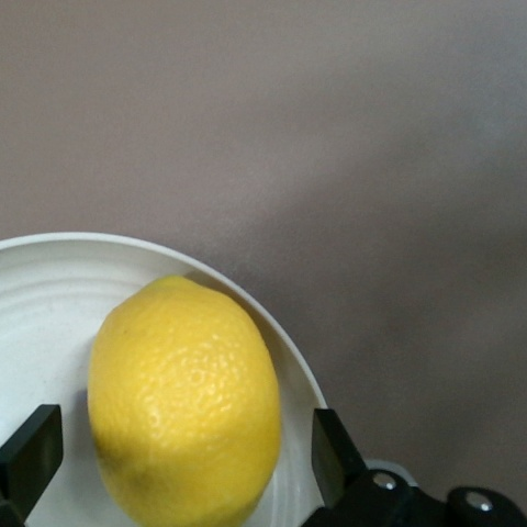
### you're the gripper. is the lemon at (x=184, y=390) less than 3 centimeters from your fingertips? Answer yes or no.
No

